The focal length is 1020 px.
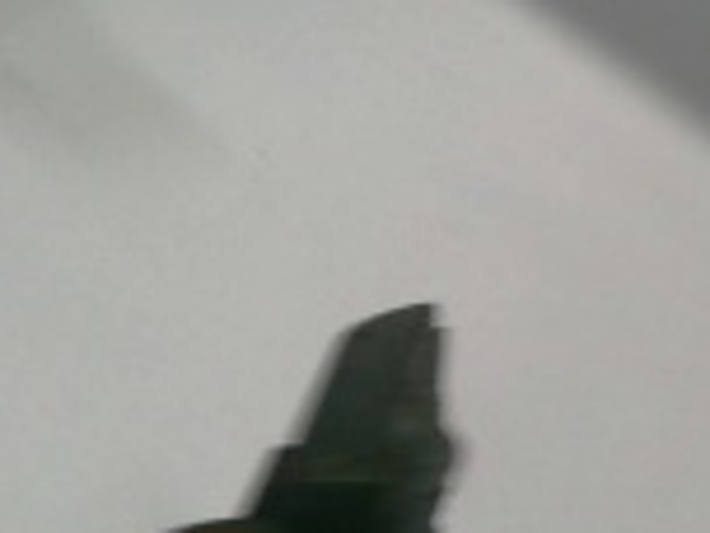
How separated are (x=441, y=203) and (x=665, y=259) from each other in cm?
5.5

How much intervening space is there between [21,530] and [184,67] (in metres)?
0.13

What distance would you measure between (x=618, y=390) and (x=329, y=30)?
13.9 cm

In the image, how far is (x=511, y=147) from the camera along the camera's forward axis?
25.1 centimetres

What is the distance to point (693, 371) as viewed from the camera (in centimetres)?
20.3

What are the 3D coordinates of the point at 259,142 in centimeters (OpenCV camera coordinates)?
(-2.3, -3.1, 26.6)

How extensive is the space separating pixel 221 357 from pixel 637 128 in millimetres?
114

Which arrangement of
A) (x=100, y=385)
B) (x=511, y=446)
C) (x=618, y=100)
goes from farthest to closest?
(x=618, y=100) > (x=100, y=385) > (x=511, y=446)

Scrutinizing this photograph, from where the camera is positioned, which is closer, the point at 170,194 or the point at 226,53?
the point at 170,194

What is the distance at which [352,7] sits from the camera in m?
0.29

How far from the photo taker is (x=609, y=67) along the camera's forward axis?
0.26 metres

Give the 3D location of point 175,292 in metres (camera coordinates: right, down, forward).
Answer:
(-0.040, 0.006, 0.240)

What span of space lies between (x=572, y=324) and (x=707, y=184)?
0.170 feet

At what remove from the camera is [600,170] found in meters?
0.24

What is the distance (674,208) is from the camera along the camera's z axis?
230 mm

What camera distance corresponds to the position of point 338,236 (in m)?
0.24

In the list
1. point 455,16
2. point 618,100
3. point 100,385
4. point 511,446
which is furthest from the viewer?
point 455,16

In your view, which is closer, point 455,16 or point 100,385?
point 100,385

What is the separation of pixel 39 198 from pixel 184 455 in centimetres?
8.7

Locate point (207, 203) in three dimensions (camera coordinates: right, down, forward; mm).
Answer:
(-34, -15, 256)

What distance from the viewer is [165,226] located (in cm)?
25.4

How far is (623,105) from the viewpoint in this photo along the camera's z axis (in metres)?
0.25

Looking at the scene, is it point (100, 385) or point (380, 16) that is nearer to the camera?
point (100, 385)
